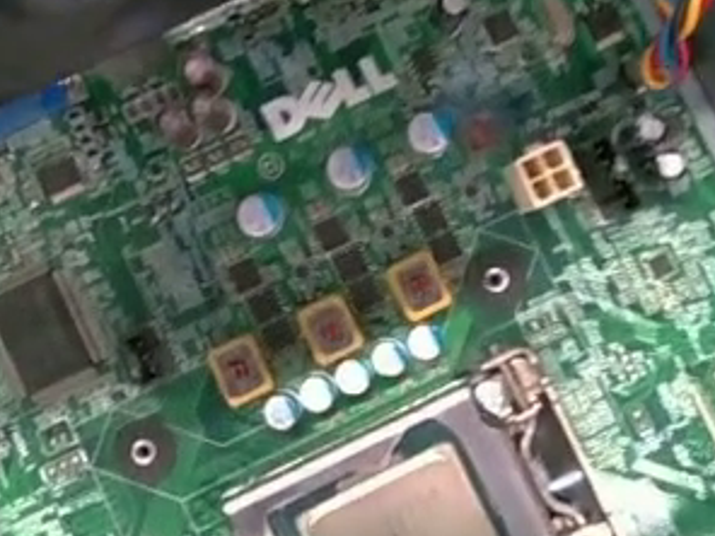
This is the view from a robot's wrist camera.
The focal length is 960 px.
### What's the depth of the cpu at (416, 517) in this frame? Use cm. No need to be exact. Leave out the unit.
18

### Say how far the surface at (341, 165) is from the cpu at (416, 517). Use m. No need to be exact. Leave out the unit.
0.07

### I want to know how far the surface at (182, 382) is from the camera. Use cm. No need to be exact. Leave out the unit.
18

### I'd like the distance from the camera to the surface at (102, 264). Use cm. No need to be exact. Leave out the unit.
18

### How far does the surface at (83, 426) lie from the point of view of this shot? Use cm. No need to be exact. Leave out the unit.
18

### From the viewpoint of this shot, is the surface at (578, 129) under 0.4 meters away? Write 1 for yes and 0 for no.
1

